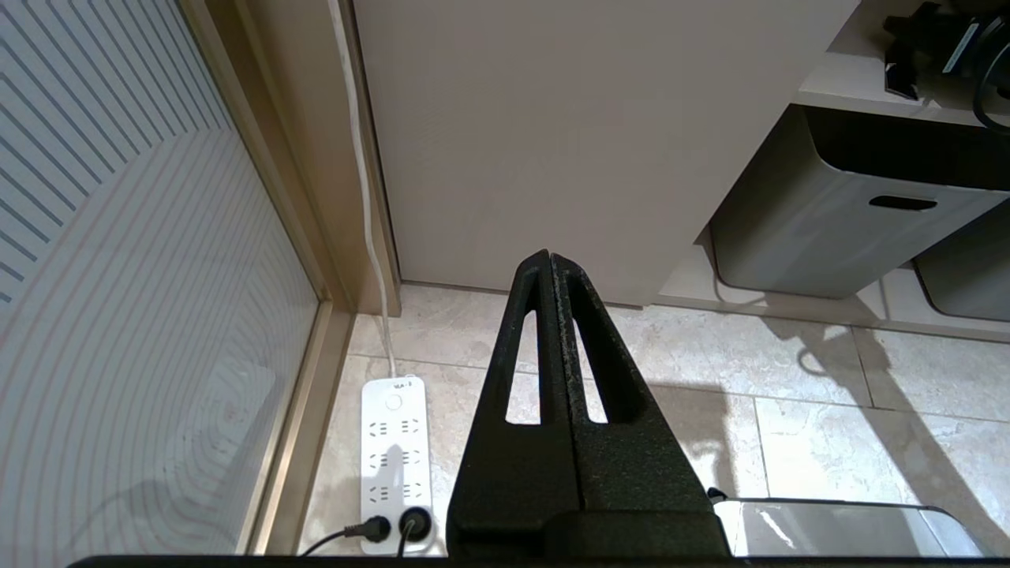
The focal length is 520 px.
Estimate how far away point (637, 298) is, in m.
0.822
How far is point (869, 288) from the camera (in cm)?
87.3
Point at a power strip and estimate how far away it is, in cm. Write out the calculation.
Location: (394, 403)
Opposite edges: (360, 465), (429, 465)
Span in the image = 429 - 360 = 69 px
Actual span ≈ 9.2 cm
Distance from the camera = focal length * actual span / span in the image = 520 * 9.2 / 69 = 69.3 cm
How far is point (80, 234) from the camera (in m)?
0.274
